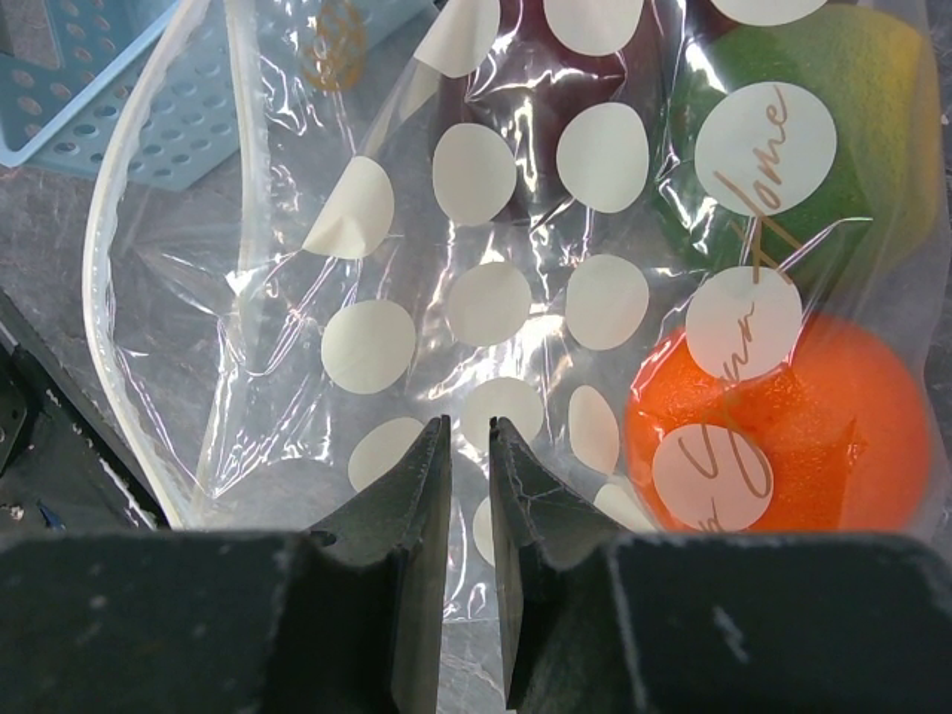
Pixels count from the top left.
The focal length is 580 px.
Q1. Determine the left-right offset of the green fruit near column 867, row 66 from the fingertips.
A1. 85 mm to the right

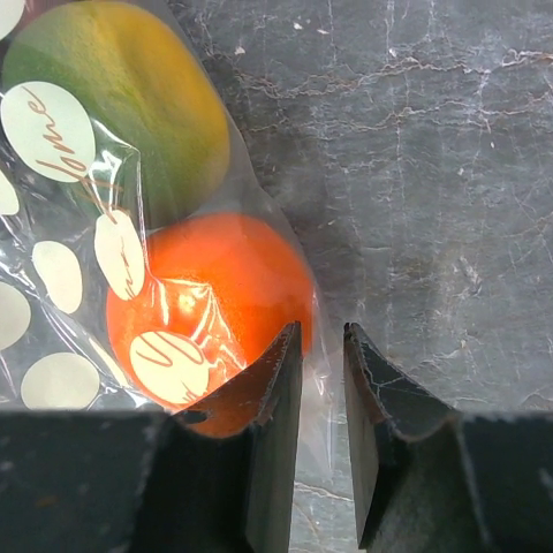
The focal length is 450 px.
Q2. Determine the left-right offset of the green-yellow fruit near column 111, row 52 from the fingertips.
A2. 58 mm to the left

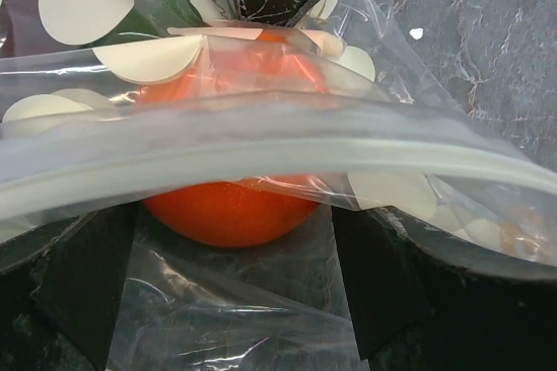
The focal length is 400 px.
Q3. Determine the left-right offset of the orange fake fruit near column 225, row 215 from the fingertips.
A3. 2 mm to the left

